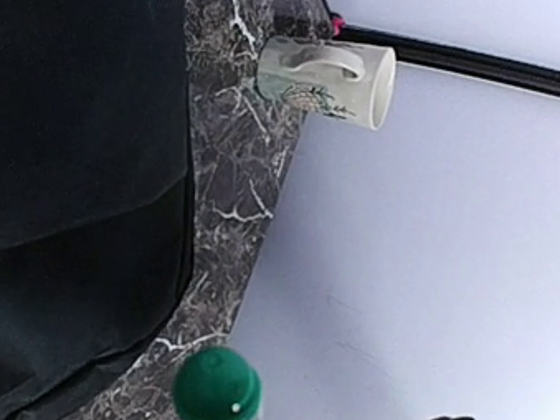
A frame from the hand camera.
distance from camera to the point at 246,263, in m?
0.75
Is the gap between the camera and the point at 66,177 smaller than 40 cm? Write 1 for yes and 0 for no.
1
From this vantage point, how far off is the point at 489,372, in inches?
29
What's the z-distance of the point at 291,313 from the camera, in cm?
83
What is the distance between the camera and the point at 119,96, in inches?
9
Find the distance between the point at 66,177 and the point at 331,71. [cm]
41
